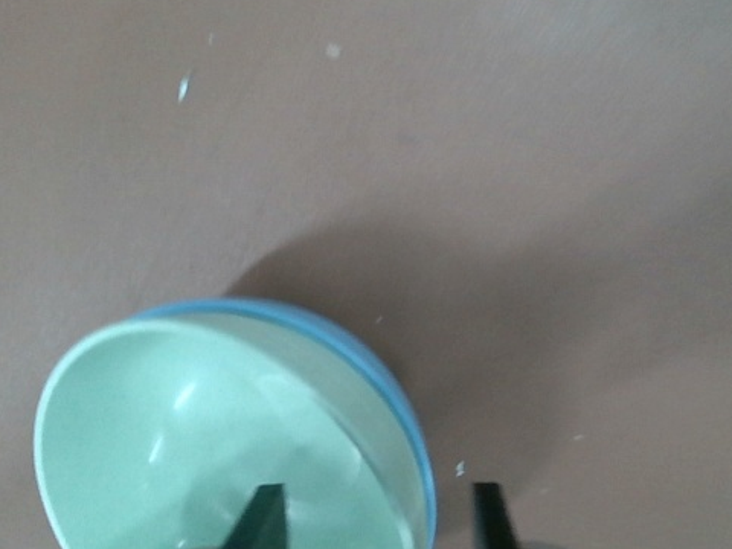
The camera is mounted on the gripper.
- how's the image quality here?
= it's a bit soft and blurry, but the main shapes are still easy to make out.
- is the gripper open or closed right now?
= it's open, with a clear gap between the two dark fingers.
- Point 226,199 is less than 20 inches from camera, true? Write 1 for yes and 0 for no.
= 1
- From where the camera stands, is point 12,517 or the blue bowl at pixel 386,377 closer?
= blue bowl at pixel 386,377
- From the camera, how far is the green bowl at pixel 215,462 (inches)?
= 8.8
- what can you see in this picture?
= a pale green bowl sitting in a blue one, two dark gripper fingertips, and a brownish surface with a few small light specks.
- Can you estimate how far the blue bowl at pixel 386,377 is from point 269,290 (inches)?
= 2.4
